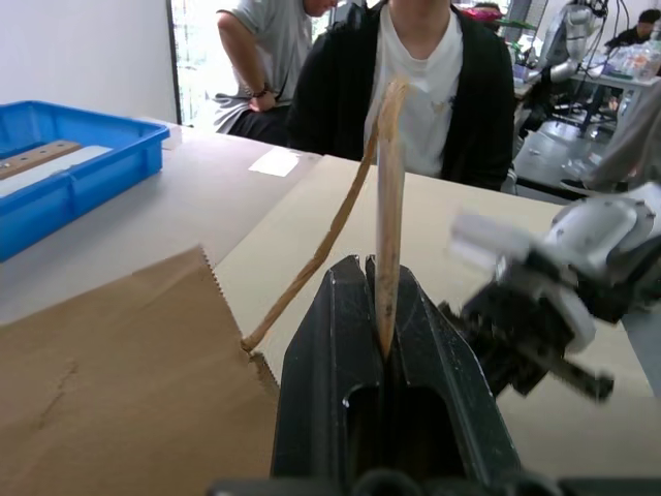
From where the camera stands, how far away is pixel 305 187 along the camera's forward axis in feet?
1.986

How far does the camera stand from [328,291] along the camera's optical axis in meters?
0.074

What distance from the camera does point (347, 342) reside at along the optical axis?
0.207ft

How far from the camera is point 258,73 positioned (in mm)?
1273

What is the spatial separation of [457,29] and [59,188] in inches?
32.10

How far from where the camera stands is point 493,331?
224 mm

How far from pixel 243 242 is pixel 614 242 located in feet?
1.148

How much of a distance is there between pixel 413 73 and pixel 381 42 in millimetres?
94

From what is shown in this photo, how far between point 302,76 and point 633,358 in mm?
818

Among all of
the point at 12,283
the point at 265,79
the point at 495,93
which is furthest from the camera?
the point at 265,79

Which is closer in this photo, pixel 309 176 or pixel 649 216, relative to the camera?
pixel 649 216

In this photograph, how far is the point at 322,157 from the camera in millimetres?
729

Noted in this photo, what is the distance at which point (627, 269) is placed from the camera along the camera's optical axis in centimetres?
23.2

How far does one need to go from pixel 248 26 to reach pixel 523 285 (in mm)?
1227

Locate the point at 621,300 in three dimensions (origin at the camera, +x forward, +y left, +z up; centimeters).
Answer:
(22.9, -16.5, -2.9)

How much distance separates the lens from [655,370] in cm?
34.6

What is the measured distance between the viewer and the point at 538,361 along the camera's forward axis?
0.224 m

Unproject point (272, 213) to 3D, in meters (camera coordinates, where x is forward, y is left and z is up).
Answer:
(0.529, 0.075, 0.047)

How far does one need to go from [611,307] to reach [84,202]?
1.683 ft

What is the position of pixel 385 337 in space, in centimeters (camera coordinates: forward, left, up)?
(6.6, -0.9, -1.4)

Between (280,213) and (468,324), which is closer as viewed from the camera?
(468,324)

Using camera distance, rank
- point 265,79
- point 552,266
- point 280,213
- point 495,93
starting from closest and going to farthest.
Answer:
point 552,266 → point 280,213 → point 495,93 → point 265,79

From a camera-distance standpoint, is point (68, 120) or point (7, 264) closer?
point (7, 264)
